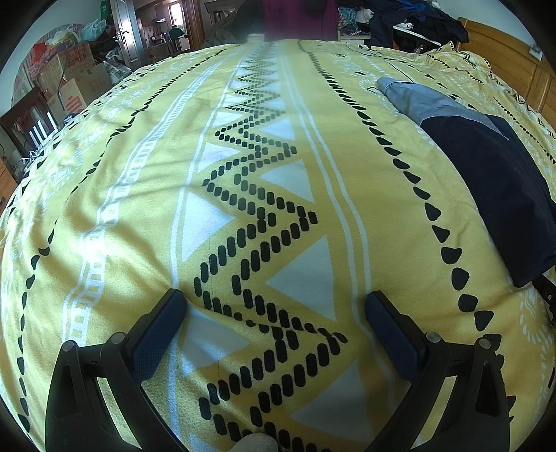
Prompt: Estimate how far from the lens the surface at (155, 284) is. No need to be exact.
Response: The depth is 4 inches.

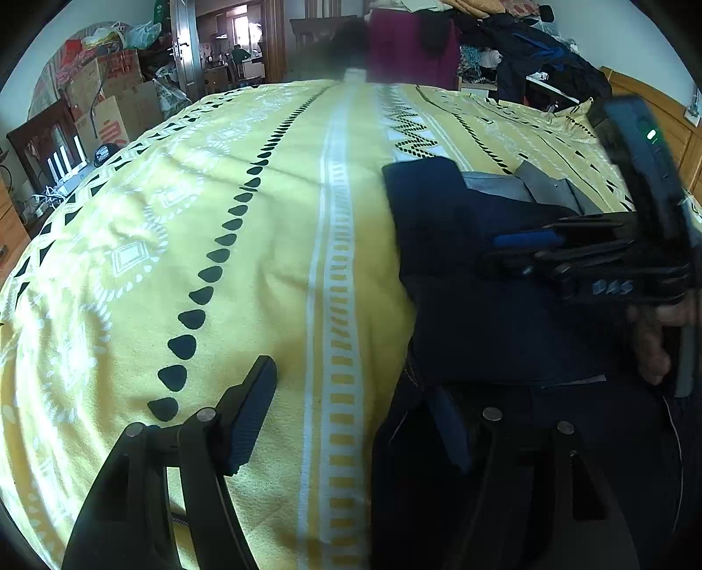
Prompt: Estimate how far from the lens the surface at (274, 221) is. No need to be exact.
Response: The depth is 8 inches.

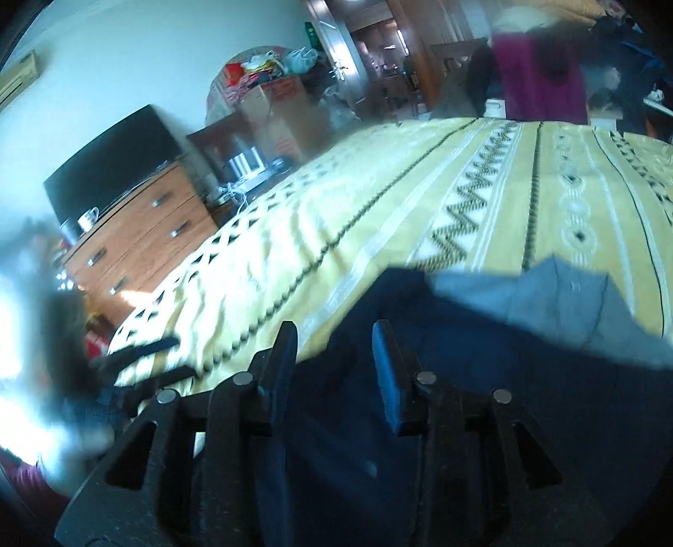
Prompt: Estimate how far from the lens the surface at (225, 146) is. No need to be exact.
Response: The depth is 58 inches.

